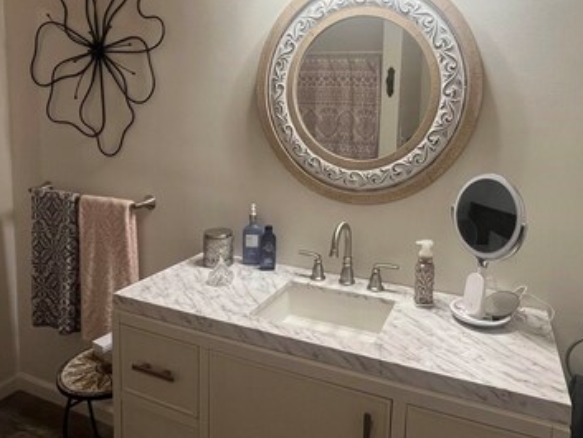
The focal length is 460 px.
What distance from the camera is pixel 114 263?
1.95 meters

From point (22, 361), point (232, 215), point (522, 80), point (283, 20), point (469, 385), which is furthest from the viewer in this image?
point (22, 361)

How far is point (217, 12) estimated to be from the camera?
1596 millimetres

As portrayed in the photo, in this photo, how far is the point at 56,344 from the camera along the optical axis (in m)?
2.36

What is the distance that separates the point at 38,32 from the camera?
206 cm

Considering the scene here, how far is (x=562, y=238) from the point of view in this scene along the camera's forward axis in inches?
49.2

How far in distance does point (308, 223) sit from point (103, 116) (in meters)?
1.03

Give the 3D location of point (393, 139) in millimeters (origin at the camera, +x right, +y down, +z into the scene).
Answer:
(318, -249, 1377)

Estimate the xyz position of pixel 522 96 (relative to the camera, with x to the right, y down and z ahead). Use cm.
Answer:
(65, -34, 121)

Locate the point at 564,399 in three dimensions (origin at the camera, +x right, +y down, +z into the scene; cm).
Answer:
(54, 35, 93)

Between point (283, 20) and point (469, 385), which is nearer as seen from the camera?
point (469, 385)

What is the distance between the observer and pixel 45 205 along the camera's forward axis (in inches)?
81.7

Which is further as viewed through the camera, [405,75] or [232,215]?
[232,215]

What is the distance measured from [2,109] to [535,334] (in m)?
2.37

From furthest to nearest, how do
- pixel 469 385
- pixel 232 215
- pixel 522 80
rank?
pixel 232 215 → pixel 522 80 → pixel 469 385

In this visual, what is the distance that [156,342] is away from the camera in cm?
139

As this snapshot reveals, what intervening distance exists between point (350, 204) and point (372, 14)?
601 mm

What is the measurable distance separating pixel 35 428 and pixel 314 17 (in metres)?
2.14

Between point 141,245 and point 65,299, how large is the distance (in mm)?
422

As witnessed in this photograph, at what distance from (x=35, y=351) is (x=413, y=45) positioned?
7.47ft

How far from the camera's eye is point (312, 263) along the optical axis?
63.2 inches

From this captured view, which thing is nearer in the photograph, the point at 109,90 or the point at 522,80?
the point at 522,80

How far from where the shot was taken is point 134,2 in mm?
1767
